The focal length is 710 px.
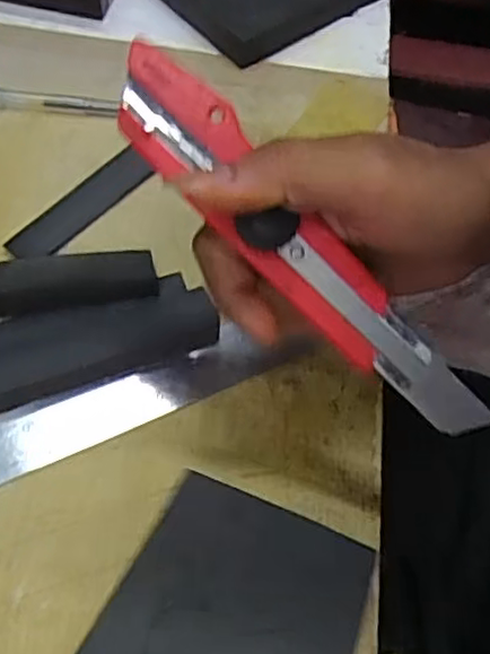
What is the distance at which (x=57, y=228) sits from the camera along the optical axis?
1.220ft

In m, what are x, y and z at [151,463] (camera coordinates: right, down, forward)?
(-0.041, 0.059, 0.312)

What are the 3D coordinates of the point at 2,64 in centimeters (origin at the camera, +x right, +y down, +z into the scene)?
(-15.4, -16.7, 43.8)

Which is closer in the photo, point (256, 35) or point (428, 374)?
point (428, 374)

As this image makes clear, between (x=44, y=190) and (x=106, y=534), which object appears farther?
(x=44, y=190)

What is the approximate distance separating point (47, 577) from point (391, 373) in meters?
0.16

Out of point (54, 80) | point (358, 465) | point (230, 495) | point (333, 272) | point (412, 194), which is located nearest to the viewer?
point (412, 194)

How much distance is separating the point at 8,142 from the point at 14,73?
57mm

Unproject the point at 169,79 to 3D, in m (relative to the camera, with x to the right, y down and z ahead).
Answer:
(-0.027, -0.088, 0.248)

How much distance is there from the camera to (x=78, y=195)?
382 mm

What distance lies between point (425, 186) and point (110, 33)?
1.037ft

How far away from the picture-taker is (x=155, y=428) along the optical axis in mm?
321

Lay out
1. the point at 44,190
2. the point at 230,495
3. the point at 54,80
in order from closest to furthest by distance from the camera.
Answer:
the point at 230,495 → the point at 44,190 → the point at 54,80

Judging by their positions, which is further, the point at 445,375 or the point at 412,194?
the point at 445,375

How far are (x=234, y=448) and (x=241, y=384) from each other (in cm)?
3.1

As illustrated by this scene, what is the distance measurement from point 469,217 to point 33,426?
0.656 ft

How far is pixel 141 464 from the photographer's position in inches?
12.27

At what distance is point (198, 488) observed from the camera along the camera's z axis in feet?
0.94

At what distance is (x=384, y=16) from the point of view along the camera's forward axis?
1.639 ft

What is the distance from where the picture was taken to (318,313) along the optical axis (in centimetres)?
25.8

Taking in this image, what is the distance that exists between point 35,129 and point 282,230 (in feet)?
0.77

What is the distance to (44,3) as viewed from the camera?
47.7cm

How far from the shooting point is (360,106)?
0.44 m
